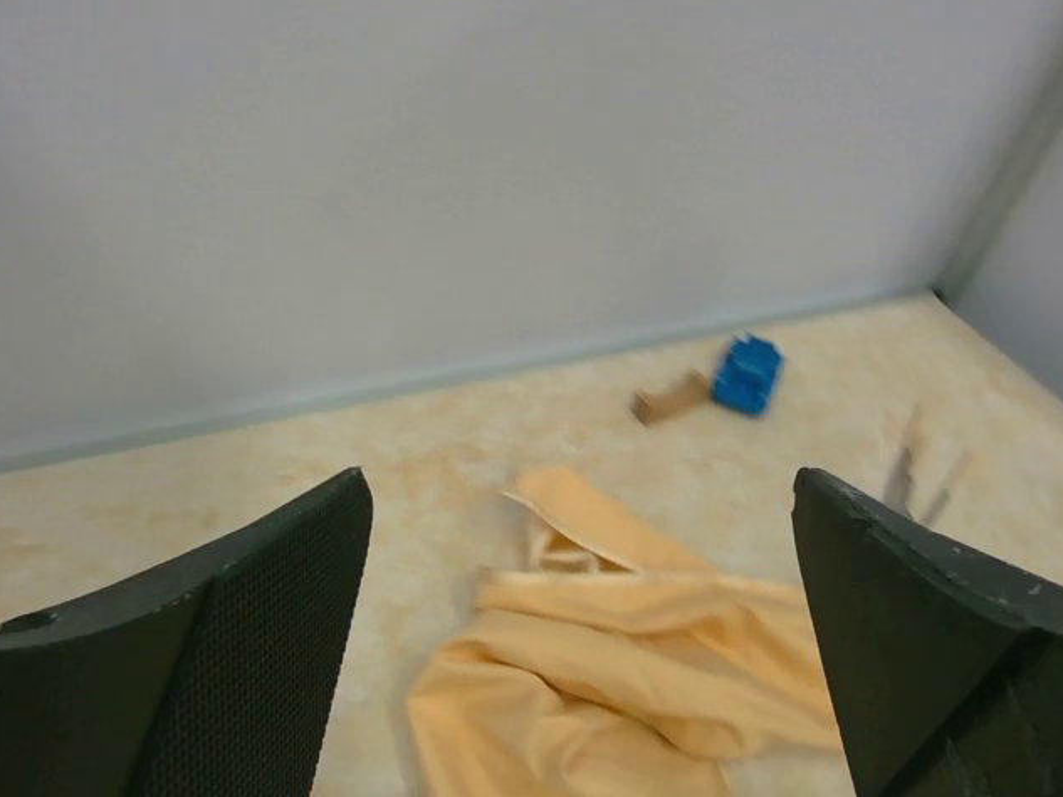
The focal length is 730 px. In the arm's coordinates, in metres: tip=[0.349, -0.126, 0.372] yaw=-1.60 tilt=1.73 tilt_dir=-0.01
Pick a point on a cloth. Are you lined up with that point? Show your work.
Cloth: pixel (625, 671)
Spot straight below the gripper: below the image
Gap right in the image ≈ 0.059 m
Gap up in the image ≈ 0.123 m
Image right, in the arm's axes = (cos(yaw), sin(yaw)) = (cos(-1.60), sin(-1.60)) = (-0.029, -1.000)
Image up, in the arm's axes = (-sin(yaw), cos(yaw)) = (1.000, -0.029)
Move = gap right * image right + gap up * image up = 0.059 * (-0.029, -1.000) + 0.123 * (1.000, -0.029) = (0.121, -0.063) m
Goal = tip + move = (0.349, -0.126) + (0.121, -0.063) = (0.470, -0.189) m
Length of the move = sqrt(0.121^2 + (-0.063)^2) = 0.136 m
Lined up (within 0.02 m)? 0.136 >= 0.02, so no
